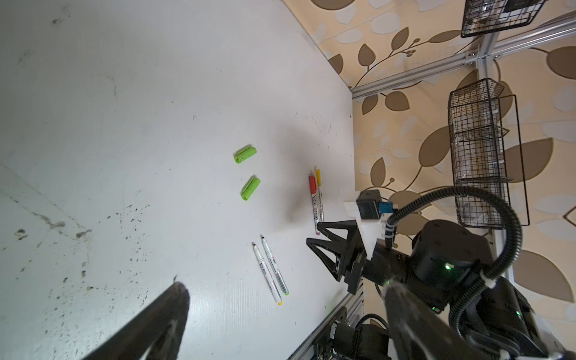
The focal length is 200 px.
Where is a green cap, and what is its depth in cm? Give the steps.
Position in the image: (247, 193)
Endpoints: (242, 198), (257, 178)
Apparent size = √((257 − 242)² + (198 − 178)²) = 25 px
Real size ≈ 4.0 cm
Depth = focal length × real size ÷ apparent size = 200 × 4.0 ÷ 25 = 32.0 cm
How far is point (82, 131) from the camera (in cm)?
17.3
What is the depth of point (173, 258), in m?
0.228
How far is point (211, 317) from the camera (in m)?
0.260
